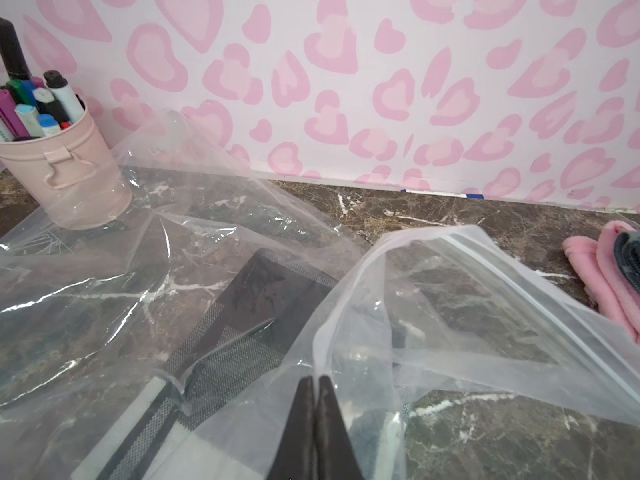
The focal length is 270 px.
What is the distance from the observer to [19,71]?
0.24 metres

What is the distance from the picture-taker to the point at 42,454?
20.4cm

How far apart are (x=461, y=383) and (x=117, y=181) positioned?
44.8 cm

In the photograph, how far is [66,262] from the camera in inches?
11.55

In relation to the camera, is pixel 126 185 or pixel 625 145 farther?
pixel 625 145

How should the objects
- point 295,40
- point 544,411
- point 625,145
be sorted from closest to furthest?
point 544,411 → point 295,40 → point 625,145

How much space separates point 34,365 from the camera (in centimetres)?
23.6

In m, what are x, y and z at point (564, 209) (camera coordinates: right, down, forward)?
(0.416, -0.049, 0.464)

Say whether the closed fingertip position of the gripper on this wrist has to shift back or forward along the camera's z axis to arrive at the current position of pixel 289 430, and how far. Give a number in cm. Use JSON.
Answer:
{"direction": "back", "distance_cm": 2.5}

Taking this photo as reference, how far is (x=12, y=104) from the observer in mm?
231

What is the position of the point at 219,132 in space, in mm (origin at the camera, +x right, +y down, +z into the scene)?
(-152, -151, 399)

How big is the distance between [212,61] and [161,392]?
348 millimetres

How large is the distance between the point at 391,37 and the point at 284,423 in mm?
392

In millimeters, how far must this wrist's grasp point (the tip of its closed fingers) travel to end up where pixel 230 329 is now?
194

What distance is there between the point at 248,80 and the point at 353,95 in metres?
0.14

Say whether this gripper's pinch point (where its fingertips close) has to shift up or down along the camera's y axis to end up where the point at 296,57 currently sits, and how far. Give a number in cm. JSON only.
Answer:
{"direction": "up", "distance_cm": 26.3}

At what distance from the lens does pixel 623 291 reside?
12.33 inches

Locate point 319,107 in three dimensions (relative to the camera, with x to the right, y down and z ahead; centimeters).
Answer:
(-0.2, -17.4, 37.5)

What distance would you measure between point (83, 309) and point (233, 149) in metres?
0.27

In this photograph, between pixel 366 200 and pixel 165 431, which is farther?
pixel 366 200

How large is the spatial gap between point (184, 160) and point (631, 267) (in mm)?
598

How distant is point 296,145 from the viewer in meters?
0.42

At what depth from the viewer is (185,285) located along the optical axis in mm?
299

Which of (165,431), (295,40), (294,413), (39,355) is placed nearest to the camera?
(294,413)

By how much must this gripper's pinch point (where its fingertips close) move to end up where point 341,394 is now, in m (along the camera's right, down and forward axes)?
(0.017, 0.051, 0.093)

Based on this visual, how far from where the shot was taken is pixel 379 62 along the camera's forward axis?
337 millimetres

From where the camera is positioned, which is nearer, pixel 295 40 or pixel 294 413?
pixel 294 413
